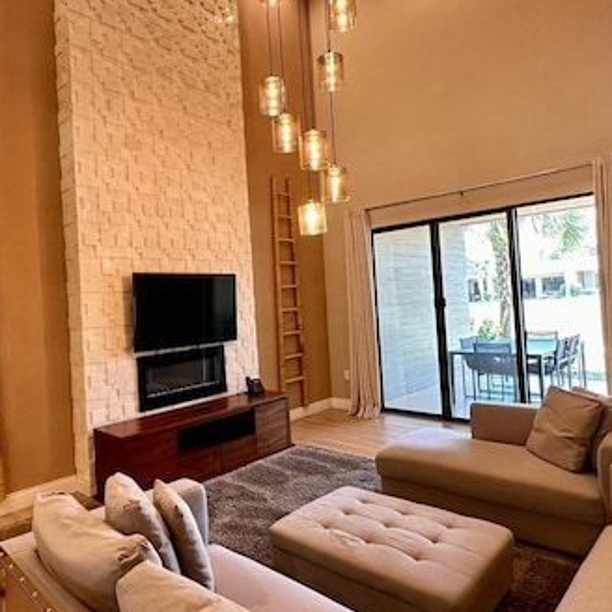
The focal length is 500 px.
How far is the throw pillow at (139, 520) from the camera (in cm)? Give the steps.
Edges: (108, 477), (179, 573)
True size: about 37.0 cm
Size in the image = sqrt((179 - 108)^2 + (573 - 477)^2) = 119 px
Distance from the camera = focal length * true size / size in the image = 500 * 37.0 / 119 = 155.5 cm
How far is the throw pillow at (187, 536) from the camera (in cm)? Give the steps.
Edges: (165, 482), (207, 588)
True size: about 36.9 cm
Size in the image = sqrt((207 - 165)^2 + (588 - 482)^2) = 114 px
Distance from the camera = focal length * true size / size in the image = 500 * 36.9 / 114 = 161.8 cm
